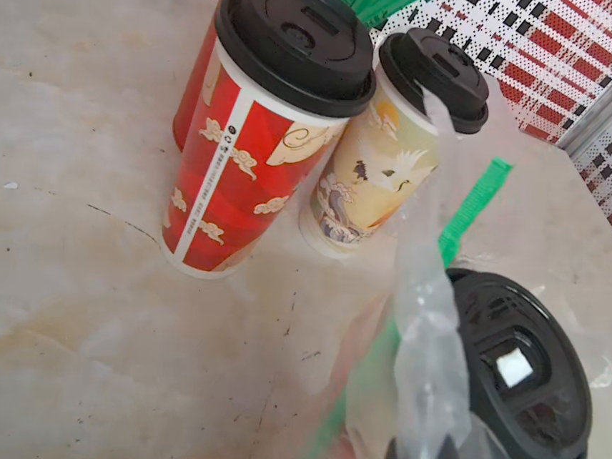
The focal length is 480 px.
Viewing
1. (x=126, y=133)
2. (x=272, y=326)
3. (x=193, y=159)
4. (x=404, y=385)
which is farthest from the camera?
(x=126, y=133)

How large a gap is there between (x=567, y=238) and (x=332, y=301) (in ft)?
1.391

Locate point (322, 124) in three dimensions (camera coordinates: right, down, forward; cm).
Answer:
(1.0, -5.1, 25.2)

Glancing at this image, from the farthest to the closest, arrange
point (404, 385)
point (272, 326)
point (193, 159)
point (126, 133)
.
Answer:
point (126, 133), point (272, 326), point (193, 159), point (404, 385)

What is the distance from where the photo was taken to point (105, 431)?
11.19 inches

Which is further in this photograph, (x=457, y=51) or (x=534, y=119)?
(x=534, y=119)

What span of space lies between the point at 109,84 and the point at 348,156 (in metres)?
0.210

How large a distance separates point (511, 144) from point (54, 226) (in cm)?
64.1

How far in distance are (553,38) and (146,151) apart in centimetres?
65.9

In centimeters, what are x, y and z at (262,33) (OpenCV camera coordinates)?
(-1.8, -8.6, 22.9)

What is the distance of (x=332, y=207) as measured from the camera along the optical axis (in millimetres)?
386

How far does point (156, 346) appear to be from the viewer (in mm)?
319

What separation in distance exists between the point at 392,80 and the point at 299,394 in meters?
0.202

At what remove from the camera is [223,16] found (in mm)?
237

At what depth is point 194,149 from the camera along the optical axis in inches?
11.54

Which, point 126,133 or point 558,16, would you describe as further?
point 558,16

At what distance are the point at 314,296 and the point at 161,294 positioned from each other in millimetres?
109

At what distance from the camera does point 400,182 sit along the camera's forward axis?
0.348 m

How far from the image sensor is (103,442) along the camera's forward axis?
281 mm

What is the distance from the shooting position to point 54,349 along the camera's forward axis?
0.978ft

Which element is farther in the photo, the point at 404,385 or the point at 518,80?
the point at 518,80

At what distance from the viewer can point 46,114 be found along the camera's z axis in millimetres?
388

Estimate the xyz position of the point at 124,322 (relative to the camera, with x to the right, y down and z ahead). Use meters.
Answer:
(-0.101, 0.049, 0.321)
